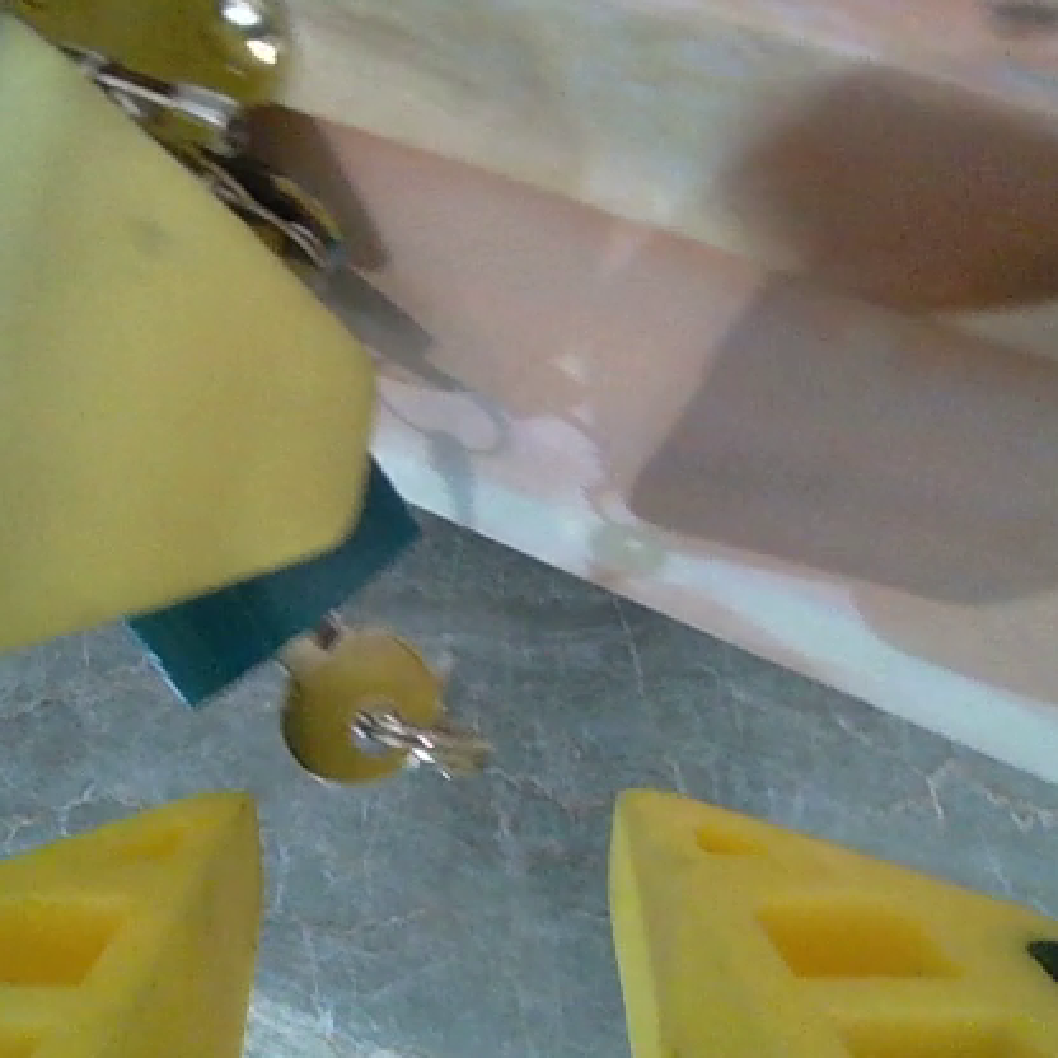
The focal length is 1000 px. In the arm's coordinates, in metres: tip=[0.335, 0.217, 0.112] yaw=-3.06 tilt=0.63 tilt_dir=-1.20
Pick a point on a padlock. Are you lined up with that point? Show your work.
Padlock: pixel (275, 606)
Where the gripper would land if lowered vertically: (538, 728)
Offset right in the picture ≈ -0.011 m
Offset up in the picture ≈ 0.021 m
Picture right, in the arm's axes = (cos(yaw), sin(yaw)) = (cos(-3.06), sin(-3.06)) = (-0.997, -0.082)
Picture up, in the arm's axes = (-sin(yaw), cos(yaw)) = (0.082, -0.997)
Move = offset right · picture right + offset up · picture up = -0.011 · (-0.997, -0.082) + 0.021 · (0.082, -0.997) = (0.013, -0.020) m
Target = tip + move = (0.335, 0.217) + (0.013, -0.020) = (0.348, 0.197) m
Distance to move = √(0.013² + (-0.020)²) = 0.024 m
Lined up (within 0.02 m)? 0.024 ≥ 0.02, so no
